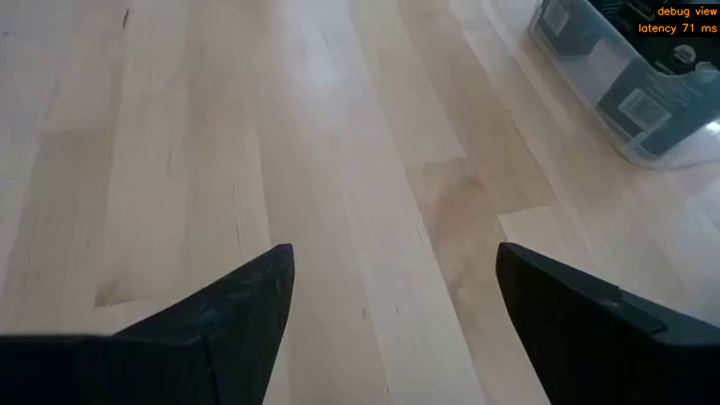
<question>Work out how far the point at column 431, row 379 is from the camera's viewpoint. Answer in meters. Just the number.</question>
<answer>0.182</answer>
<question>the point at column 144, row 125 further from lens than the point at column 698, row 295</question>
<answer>Yep</answer>
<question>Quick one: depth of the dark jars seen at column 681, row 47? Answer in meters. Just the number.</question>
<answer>0.223</answer>
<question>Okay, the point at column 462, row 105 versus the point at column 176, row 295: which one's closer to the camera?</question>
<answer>point at column 176, row 295</answer>
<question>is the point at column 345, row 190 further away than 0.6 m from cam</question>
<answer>Nope</answer>
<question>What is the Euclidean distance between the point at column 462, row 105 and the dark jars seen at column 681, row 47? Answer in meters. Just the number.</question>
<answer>0.134</answer>
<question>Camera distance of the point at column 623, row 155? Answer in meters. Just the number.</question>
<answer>0.263</answer>
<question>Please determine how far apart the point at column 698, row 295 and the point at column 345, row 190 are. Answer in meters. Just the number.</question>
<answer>0.219</answer>
